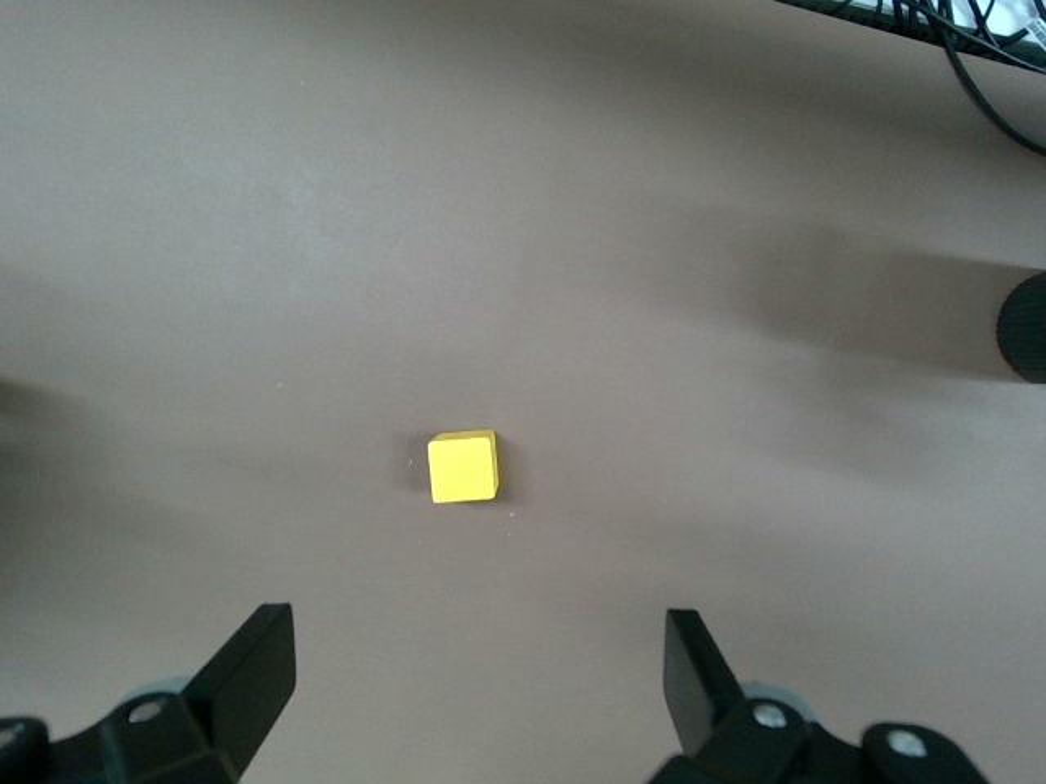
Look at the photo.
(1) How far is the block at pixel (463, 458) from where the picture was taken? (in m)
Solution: The camera is 0.493 m from the block at pixel (463, 458).
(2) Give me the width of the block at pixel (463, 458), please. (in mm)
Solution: I'd say 51 mm.
